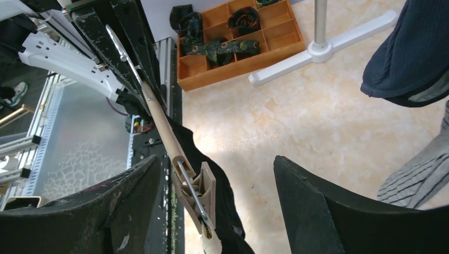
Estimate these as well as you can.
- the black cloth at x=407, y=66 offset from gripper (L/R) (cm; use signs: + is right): 12.6
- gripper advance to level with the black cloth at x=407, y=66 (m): 0.049
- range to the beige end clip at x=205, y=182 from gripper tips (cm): 2.1
